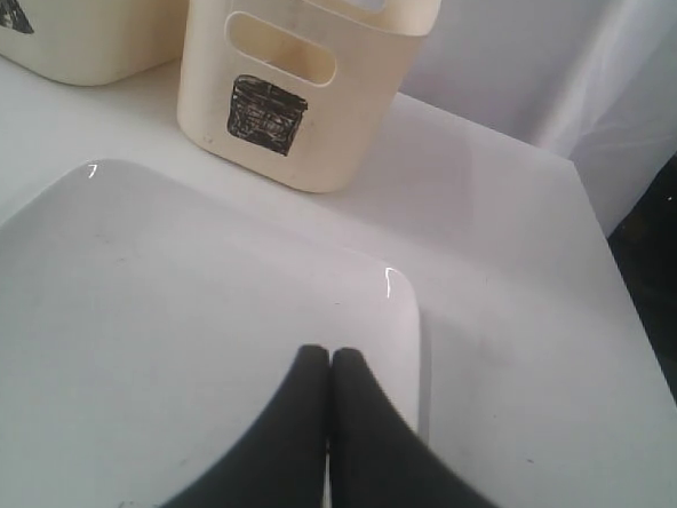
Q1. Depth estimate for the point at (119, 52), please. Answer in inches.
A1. 18.7 inches.

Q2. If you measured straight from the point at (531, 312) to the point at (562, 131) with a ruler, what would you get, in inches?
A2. 15.4 inches.

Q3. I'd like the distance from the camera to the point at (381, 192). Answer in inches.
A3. 20.3 inches.

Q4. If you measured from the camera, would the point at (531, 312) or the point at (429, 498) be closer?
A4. The point at (429, 498).

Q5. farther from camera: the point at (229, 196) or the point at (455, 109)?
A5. The point at (455, 109).

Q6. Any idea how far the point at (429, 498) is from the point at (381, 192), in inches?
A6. 18.0 inches.

